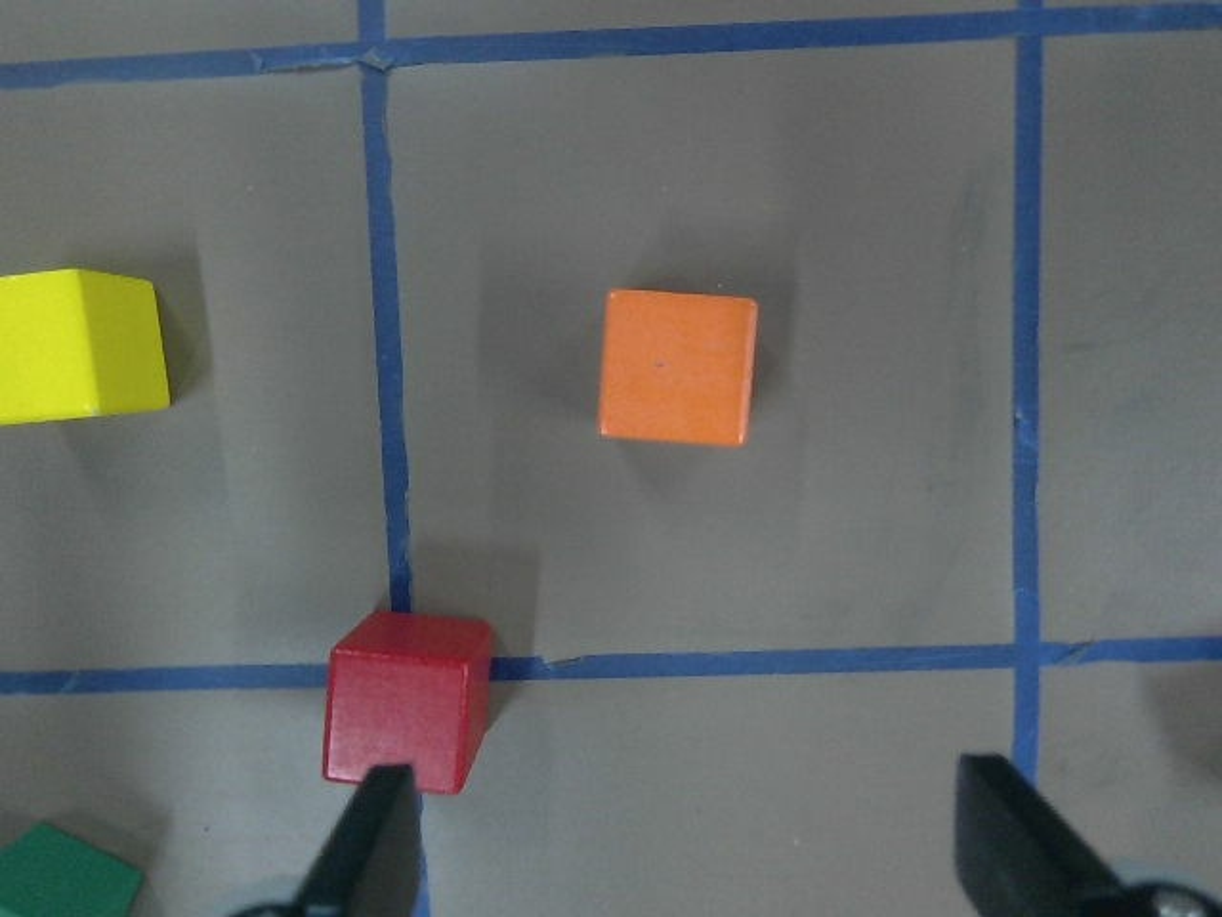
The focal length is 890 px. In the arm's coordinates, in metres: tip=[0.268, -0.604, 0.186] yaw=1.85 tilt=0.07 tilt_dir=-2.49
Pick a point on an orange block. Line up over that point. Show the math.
Orange block: at (676, 348)
Spot straight below the gripper: (660, 585)
Offset right in the image ≈ 0.005 m
Offset up in the image ≈ 0.088 m
Image right, in the arm's axes = (cos(yaw), sin(yaw)) = (cos(1.85), sin(1.85)) = (-0.276, 0.961)
Image up, in the arm's axes = (-sin(yaw), cos(yaw)) = (-0.961, -0.276)
Move = offset right × image right + offset up × image up = 0.005 × (-0.276, 0.961) + 0.088 × (-0.961, -0.276) = (-0.086, -0.019) m
Goal = tip + move = (0.268, -0.604) + (-0.086, -0.019) = (0.182, -0.623) m
Distance to move = √((-0.086)² + (-0.019)²) = 0.088 m
Lined up before moving (within 0.02 m)? 0.088 ≥ 0.02, so no
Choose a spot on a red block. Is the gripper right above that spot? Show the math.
Red block: at (409, 673)
Spot straight below the gripper: (660, 585)
Offset right in the image ≈ -0.087 m
Offset up in the image ≈ -0.021 m
Image right, in the arm's axes = (cos(yaw), sin(yaw)) = (cos(1.85), sin(1.85)) = (-0.276, 0.961)
Image up, in the arm's axes = (-sin(yaw), cos(yaw)) = (-0.961, -0.276)
Move = offset right × image right + offset up × image up = -0.087 × (-0.276, 0.961) + (-0.021) × (-0.961, -0.276) = (0.044, -0.078) m
Goal = tip + move = (0.268, -0.604) + (0.044, -0.078) = (0.312, -0.682) m
Distance to move = √(0.044² + (-0.078)²) = 0.090 m
Lined up (within 0.02 m)? 0.090 ≥ 0.02, so no
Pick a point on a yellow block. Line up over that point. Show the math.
Yellow block: at (83, 354)
Spot straight below the gripper: (660, 585)
Offset right in the image ≈ -0.192 m
Offset up in the image ≈ 0.089 m
Image right, in the arm's axes = (cos(yaw), sin(yaw)) = (cos(1.85), sin(1.85)) = (-0.276, 0.961)
Image up, in the arm's axes = (-sin(yaw), cos(yaw)) = (-0.961, -0.276)
Move = offset right × image right + offset up × image up = -0.192 × (-0.276, 0.961) + 0.089 × (-0.961, -0.276) = (-0.033, -0.209) m
Goal = tip + move = (0.268, -0.604) + (-0.033, -0.209) = (0.235, -0.813) m
Distance to move = √((-0.033)² + (-0.209)²) = 0.212 m
Lined up before moving (within 0.02 m)? 0.212 ≥ 0.02, so no
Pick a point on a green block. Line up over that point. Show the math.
Green block: at (52, 877)
Spot straight below the gripper: (660, 585)
Offset right in the image ≈ -0.241 m
Offset up in the image ≈ -0.111 m
Image right, in the arm's axes = (cos(yaw), sin(yaw)) = (cos(1.85), sin(1.85)) = (-0.276, 0.961)
Image up, in the arm's axes = (-sin(yaw), cos(yaw)) = (-0.961, -0.276)
Move = offset right × image right + offset up × image up = -0.241 × (-0.276, 0.961) + (-0.111) × (-0.961, -0.276) = (0.173, -0.201) m
Goal = tip + move = (0.268, -0.604) + (0.173, -0.201) = (0.441, -0.805) m
Distance to move = √(0.173² + (-0.201)²) = 0.265 m
Lined up before moving (within 0.02 m)? 0.265 ≥ 0.02, so no
